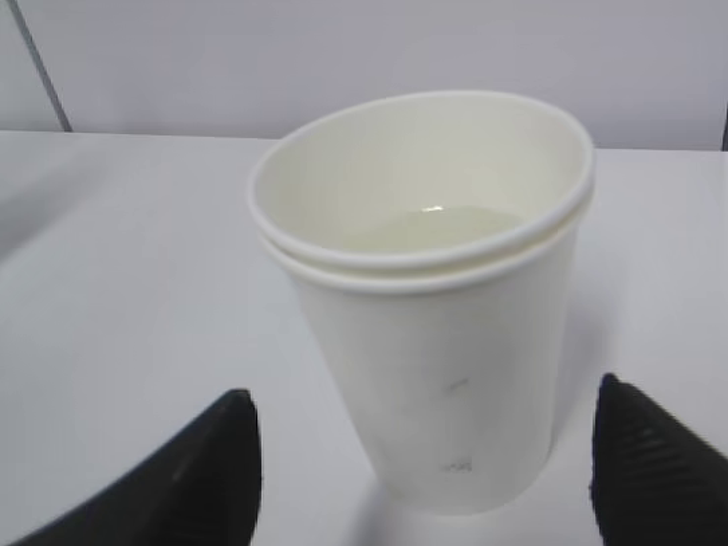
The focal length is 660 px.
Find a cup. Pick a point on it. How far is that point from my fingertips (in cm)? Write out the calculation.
Where the fingertips would meet: at (425, 426), depth ≈ 12.1 cm
Cup: at (418, 215), depth ≈ 18.7 cm
Forward = object depth - fingertip depth = 18.7 - 12.1 = 6.6 cm
Right of the fingertips ≈ -0.3 cm
Down from the fingertips ≈ -4.6 cm
Distance = sqrt(forward^2 + right^2 + down^2) = sqrt(6.6^2 + (-0.3)^2 + (-4.6)^2) = 8.1 cm
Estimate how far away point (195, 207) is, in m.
0.33
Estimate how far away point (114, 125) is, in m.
0.44
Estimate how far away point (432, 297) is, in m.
0.12
